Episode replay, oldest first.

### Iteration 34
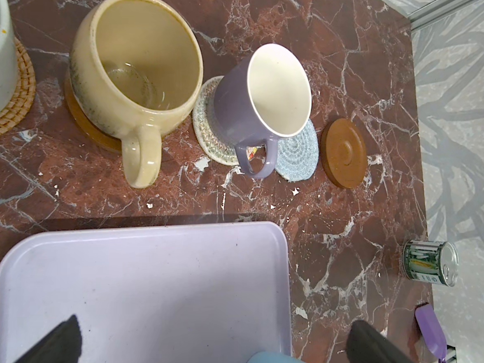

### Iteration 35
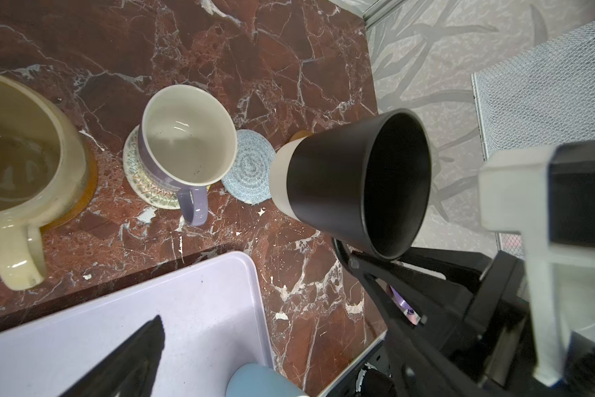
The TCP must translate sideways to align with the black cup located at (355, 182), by 4.3 cm to the right.
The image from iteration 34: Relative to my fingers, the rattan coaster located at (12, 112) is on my left.
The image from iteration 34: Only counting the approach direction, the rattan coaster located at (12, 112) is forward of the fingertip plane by 16.7 cm.
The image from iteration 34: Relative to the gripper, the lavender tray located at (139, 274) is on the left.
